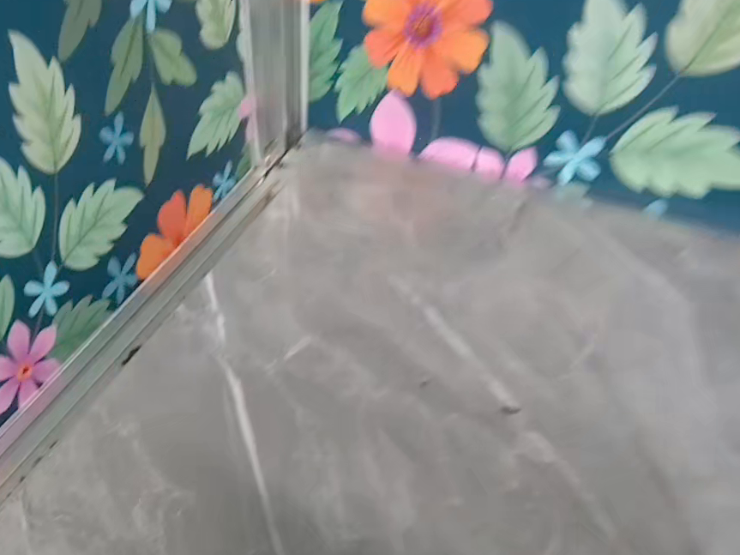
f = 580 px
- the point at <155, 436> camera depth: 266 mm
- true distance the point at <326, 145> to the point at <232, 76>: 89 mm
- distance the point at <155, 436> to the point at <57, 194>: 158 mm
- the point at <57, 194> depth estimate: 321 mm
- distant one of the point at <579, 386>, the point at <184, 141>: the point at <184, 141>
- camera range to the point at <232, 76>: 461 mm
